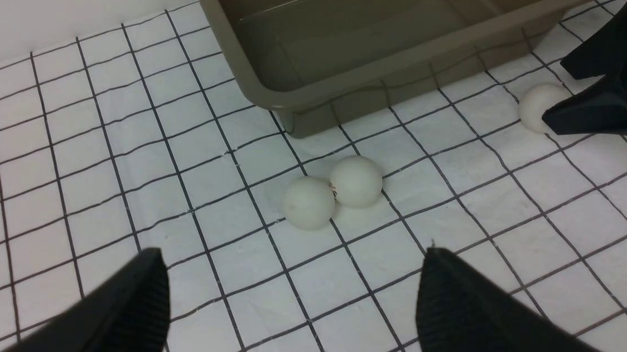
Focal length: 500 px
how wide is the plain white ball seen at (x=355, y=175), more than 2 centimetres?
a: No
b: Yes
b
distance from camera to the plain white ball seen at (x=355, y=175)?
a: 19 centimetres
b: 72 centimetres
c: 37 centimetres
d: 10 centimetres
c
